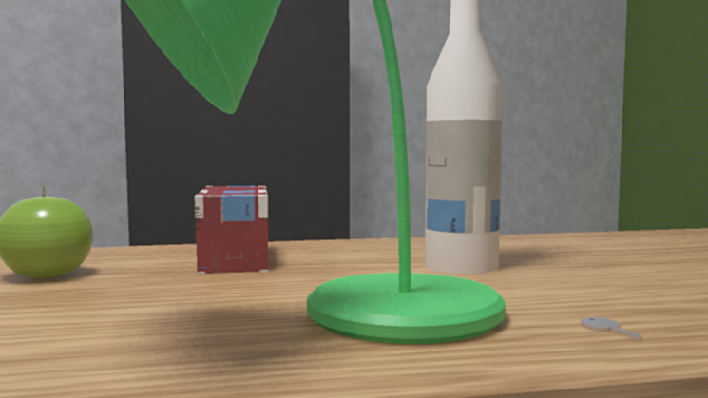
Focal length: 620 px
the bottle near 464,142-the key near 606,327 closer to camera: The key.
the point at 178,144-the box near 232,230 closer to camera: The box near 232,230.
the point at 13,199-the point at 254,214 closer to camera: The point at 254,214.
the point at 334,304-the point at 33,219 closer to camera: The point at 334,304.
the point at 78,226-the point at 73,347 closer to camera: The point at 73,347.
3D dist the box near 232,230 to the bottle near 464,142: 24.1 cm.
line length the key near 606,327 to the point at 178,144: 187.2 cm.
